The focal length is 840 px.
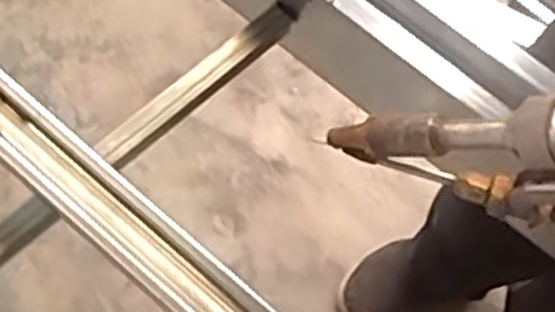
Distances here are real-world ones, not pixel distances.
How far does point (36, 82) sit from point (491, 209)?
1.17 metres

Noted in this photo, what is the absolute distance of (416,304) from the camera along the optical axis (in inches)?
50.83

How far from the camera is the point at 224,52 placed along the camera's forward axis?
1.928 ft

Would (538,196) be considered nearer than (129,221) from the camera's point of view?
Yes

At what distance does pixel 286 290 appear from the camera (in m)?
1.30

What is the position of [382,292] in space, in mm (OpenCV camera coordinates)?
(160, 210, 1284)

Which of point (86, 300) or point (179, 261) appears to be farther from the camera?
point (86, 300)

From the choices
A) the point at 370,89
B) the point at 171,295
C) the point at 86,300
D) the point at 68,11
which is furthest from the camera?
the point at 68,11

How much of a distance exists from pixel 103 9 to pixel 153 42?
0.11 meters

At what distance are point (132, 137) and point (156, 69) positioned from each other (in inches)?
34.58

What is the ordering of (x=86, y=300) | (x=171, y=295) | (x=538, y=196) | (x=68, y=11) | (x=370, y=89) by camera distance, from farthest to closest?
(x=68, y=11)
(x=86, y=300)
(x=370, y=89)
(x=171, y=295)
(x=538, y=196)

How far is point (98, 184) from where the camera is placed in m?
0.48

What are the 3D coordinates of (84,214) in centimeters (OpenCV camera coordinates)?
(-11.2, 3.4, 47.9)

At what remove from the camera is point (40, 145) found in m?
0.49

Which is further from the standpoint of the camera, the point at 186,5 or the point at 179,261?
the point at 186,5

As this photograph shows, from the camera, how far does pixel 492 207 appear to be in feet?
1.15

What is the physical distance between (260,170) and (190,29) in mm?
276

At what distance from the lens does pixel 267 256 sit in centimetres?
132.8

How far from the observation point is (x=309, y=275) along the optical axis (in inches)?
51.45

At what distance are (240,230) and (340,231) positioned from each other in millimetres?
160

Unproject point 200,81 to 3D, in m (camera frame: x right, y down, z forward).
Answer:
(-0.053, -0.052, 0.580)

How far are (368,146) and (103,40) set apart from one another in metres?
1.13

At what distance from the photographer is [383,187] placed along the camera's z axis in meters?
1.36
